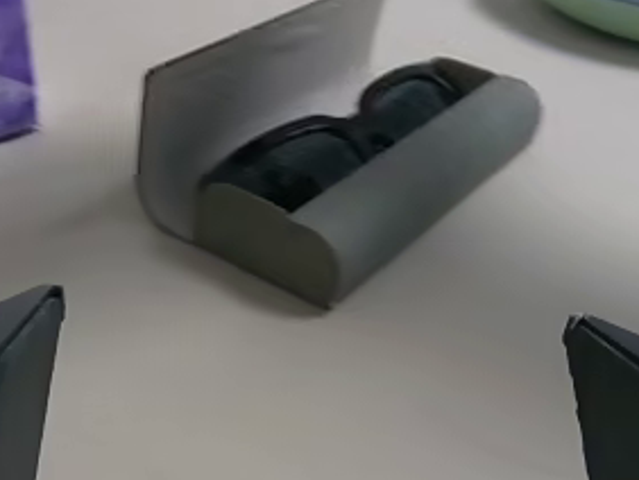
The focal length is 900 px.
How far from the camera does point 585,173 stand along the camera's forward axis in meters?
0.375

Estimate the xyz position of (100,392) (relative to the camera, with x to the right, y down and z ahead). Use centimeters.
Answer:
(-6.3, 4.4, 24.9)

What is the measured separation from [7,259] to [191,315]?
0.227ft

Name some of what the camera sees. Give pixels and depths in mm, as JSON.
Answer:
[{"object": "table", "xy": [193, 420], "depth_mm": 243}, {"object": "open grey case", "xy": [395, 204], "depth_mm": 301}]

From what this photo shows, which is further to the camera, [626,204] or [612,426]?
[626,204]

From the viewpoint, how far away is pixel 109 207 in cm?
32.7

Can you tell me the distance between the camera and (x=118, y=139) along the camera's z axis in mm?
370

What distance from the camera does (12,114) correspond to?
13.98 inches

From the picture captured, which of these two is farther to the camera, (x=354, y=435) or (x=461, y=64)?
(x=461, y=64)

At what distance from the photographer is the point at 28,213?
1.044ft

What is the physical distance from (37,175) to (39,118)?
4.8 centimetres

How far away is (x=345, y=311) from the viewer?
0.289m

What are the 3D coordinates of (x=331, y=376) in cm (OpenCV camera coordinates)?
(0.3, 4.1, 26.4)

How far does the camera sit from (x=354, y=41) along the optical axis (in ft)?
1.318

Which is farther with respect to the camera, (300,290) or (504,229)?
(504,229)

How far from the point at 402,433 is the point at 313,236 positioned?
0.215ft

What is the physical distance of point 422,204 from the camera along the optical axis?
1.031ft

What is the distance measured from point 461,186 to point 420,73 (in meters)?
0.061
